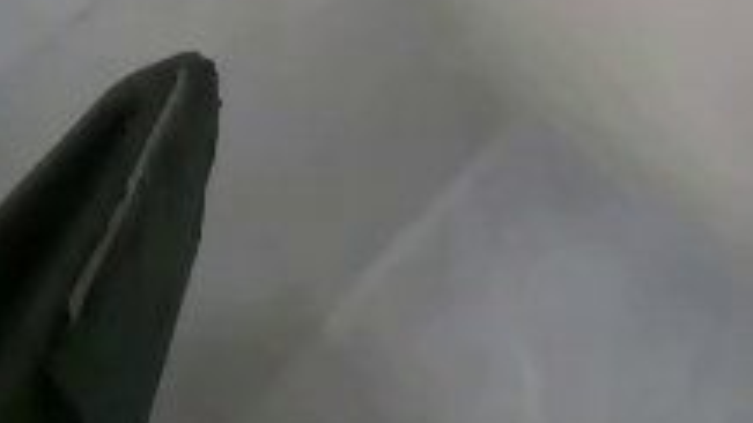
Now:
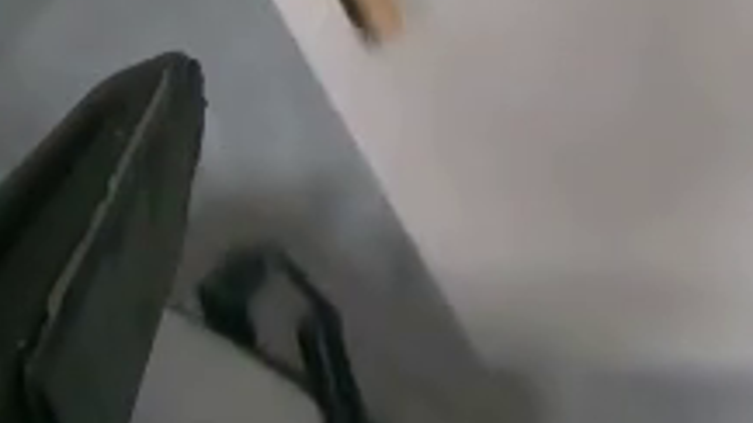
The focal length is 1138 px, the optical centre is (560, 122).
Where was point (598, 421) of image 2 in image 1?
out of view
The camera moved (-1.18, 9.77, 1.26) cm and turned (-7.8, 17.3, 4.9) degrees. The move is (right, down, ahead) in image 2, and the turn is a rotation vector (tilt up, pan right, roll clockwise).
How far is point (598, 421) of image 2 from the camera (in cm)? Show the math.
Same point in image 1: out of view, so can't triangulate
Depth by eye: about 82.6 cm
